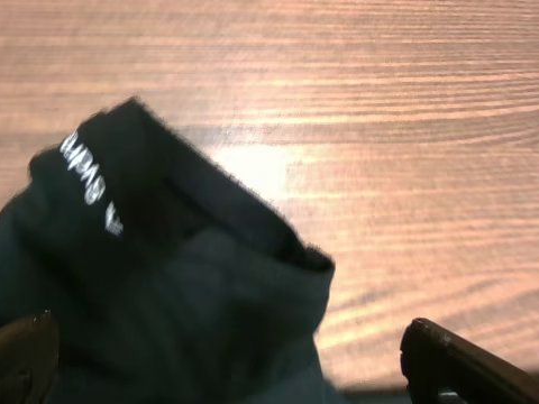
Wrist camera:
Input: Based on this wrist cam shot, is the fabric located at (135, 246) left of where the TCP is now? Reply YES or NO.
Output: YES
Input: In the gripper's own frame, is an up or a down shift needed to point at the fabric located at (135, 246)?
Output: down
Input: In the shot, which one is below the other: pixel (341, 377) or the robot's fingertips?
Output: pixel (341, 377)
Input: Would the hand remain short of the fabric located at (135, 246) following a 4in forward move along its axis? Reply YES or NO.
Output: NO
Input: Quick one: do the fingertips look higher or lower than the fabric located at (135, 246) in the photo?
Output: lower
